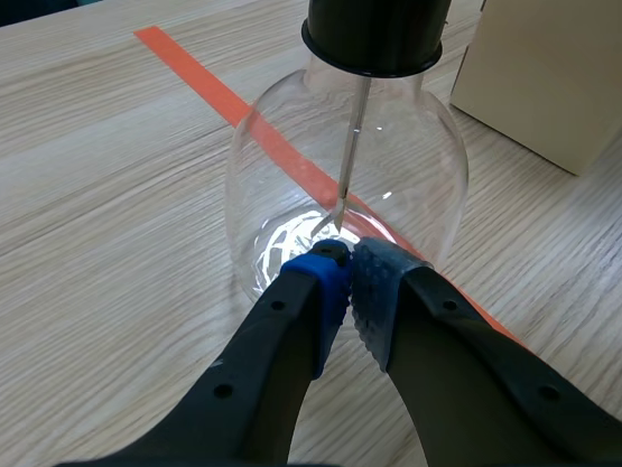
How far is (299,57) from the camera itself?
32.0 cm

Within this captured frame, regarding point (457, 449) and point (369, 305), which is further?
point (369, 305)

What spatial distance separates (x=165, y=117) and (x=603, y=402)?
27.1cm

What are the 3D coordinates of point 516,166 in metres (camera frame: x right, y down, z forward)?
(0.123, -0.040, 0.262)

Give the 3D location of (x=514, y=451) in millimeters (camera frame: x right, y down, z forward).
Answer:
(30, 32, 64)

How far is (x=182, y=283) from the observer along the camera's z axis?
202mm

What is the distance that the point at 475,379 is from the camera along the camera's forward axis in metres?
0.073

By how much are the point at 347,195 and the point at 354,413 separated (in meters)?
0.090

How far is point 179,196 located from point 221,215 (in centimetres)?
2.6

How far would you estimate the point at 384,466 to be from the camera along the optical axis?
0.160m

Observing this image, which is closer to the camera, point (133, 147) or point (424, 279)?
point (424, 279)

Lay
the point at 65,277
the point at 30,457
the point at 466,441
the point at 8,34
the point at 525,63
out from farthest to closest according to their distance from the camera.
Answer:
the point at 8,34 > the point at 525,63 > the point at 65,277 > the point at 30,457 > the point at 466,441

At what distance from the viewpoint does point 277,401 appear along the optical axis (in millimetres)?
75

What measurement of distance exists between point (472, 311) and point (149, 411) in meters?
0.135

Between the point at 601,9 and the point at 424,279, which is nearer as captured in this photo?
the point at 424,279

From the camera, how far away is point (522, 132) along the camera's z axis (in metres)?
0.267

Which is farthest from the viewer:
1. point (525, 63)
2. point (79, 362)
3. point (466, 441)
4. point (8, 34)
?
point (8, 34)

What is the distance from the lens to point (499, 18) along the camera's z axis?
241mm

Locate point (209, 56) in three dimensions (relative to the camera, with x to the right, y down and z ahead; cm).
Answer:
(-7.2, -12.6, 31.5)

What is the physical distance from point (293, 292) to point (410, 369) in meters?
0.032

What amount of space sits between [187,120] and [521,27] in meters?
0.197

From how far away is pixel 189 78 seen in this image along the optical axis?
0.976 ft

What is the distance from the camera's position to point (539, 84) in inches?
9.62
